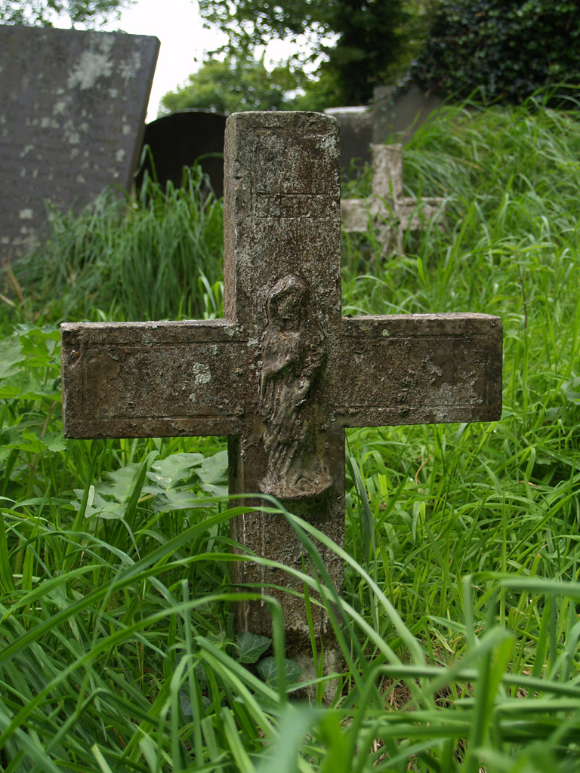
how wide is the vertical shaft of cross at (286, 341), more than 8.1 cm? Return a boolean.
true
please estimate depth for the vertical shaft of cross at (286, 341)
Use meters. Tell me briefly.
The distance between the lens and the vertical shaft of cross at (286, 341) is 1.182 m.
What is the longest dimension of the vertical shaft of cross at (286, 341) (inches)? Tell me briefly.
The maximum extent of the vertical shaft of cross at (286, 341) is roughly 24.0 in.
